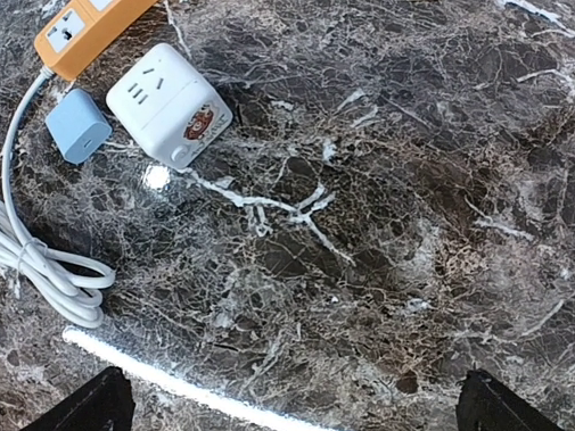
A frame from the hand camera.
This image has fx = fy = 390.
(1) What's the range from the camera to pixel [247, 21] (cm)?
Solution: 28.0 cm or so.
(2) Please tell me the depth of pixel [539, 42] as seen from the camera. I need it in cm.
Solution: Close to 25.1 cm.
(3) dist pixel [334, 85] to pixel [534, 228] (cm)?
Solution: Just about 17.8 cm.
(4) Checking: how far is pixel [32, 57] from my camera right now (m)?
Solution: 0.306 m.
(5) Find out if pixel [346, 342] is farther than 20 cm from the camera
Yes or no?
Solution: Yes.
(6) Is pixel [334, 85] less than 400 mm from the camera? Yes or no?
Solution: Yes.
